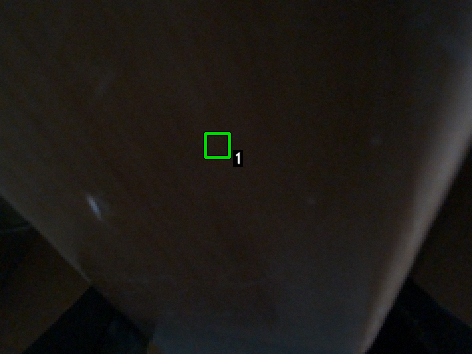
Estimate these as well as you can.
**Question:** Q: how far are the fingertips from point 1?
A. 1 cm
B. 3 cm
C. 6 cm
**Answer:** C.

